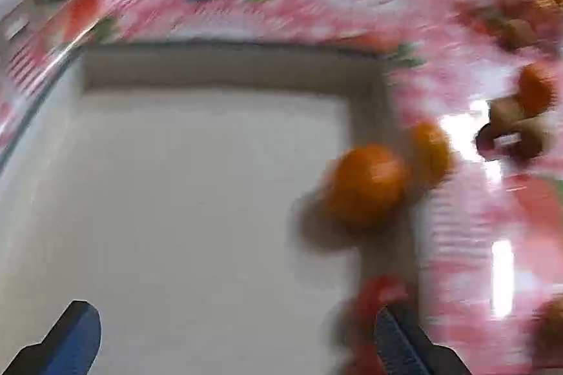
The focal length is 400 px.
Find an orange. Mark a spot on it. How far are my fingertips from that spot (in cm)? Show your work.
Where the fingertips would meet: at (235, 301), depth ≈ 13.1 cm
Orange: at (370, 177), depth ≈ 16.9 cm
Forward = object depth - fingertip depth = 16.9 - 13.1 = 3.8 cm
Right of the fingertips ≈ 5.9 cm
Down from the fingertips ≈ -4.4 cm
Total distance = √(forward² + right² + down²) = √(3.8² + 5.9² + (-4.4)²) = 8.3 cm
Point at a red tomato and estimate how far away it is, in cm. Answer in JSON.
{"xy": [378, 291], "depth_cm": 15.0}
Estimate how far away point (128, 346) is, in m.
0.161
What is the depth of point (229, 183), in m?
0.210
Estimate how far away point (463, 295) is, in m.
0.165
